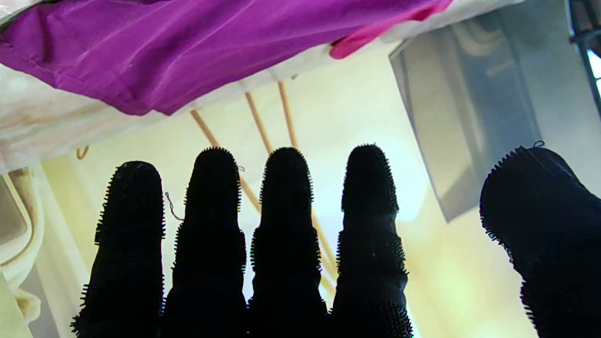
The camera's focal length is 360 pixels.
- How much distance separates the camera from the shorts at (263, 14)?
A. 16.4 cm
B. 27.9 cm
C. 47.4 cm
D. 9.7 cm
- B.
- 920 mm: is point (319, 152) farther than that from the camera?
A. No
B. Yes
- A.
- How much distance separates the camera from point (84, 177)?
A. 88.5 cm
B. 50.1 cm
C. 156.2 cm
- B.
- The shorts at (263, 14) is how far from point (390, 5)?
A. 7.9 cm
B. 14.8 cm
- B.
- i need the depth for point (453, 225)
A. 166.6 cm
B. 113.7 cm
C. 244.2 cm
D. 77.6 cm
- D.
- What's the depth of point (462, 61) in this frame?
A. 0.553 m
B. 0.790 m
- B.
